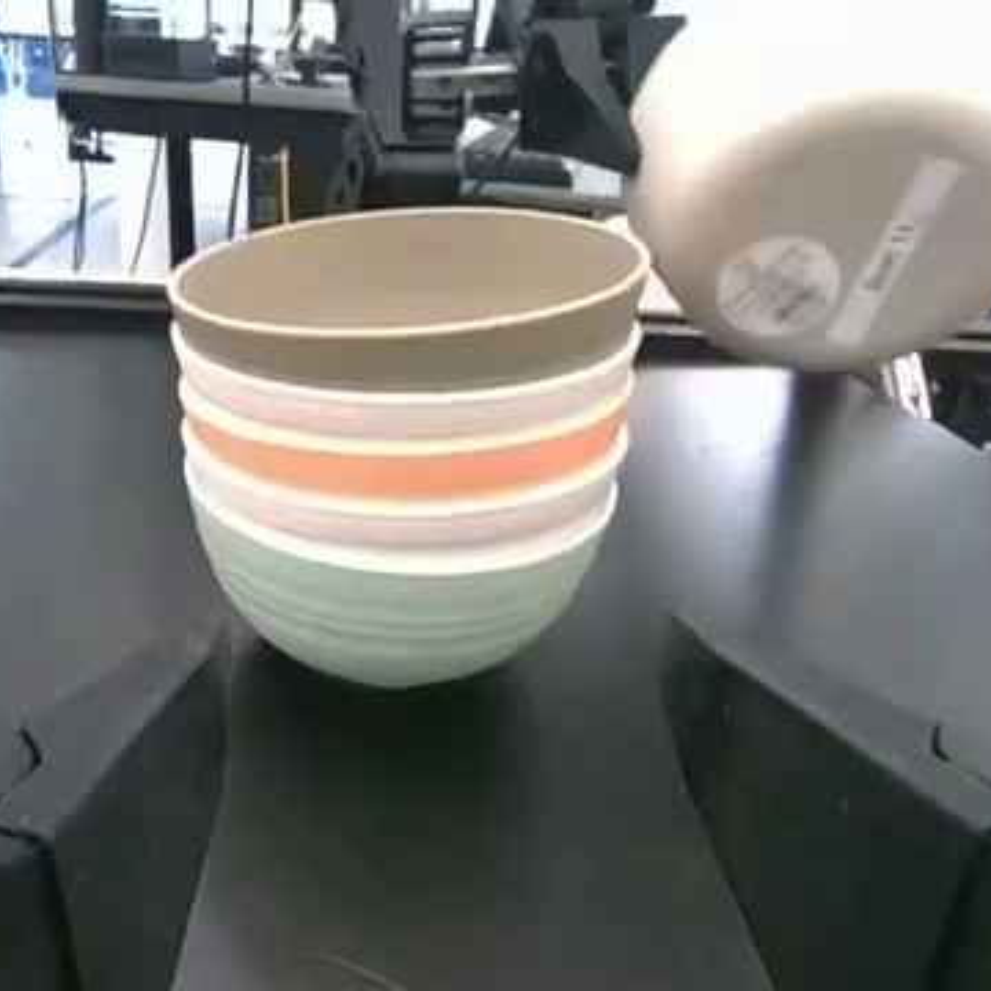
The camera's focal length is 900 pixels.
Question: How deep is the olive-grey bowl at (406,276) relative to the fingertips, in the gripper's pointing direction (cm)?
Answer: around 25.8 cm

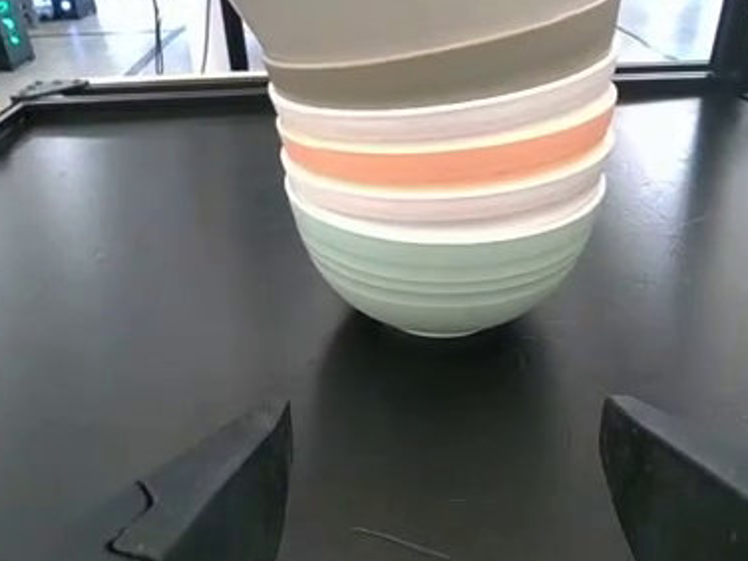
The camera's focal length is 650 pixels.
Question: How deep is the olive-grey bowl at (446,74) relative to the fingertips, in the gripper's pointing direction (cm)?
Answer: around 12.4 cm

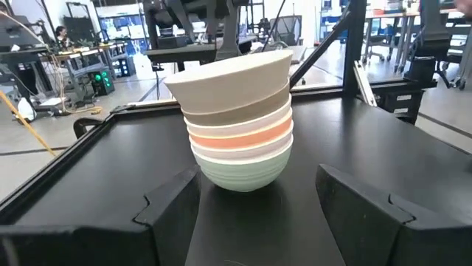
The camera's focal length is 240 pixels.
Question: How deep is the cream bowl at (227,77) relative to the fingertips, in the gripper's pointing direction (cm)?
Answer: around 14.7 cm

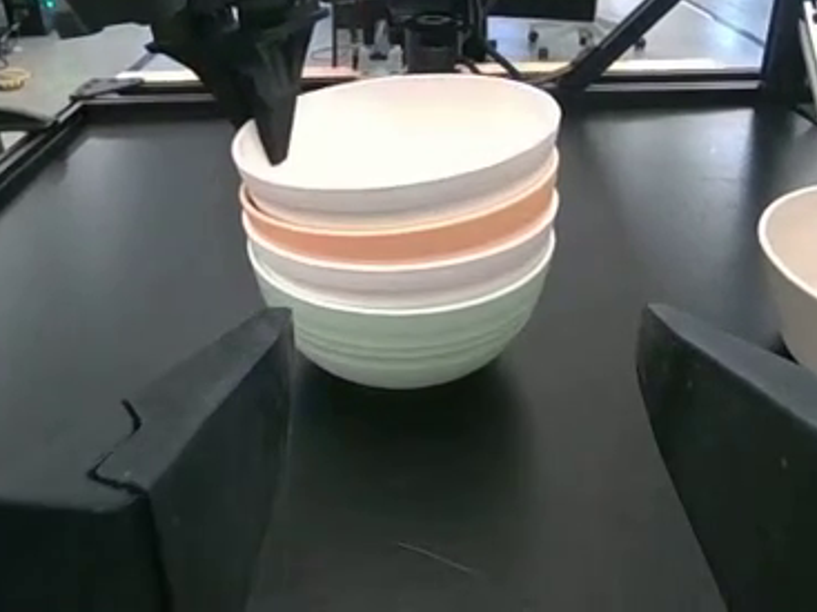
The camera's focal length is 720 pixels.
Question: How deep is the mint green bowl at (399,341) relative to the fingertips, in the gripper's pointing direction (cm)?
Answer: around 16.2 cm

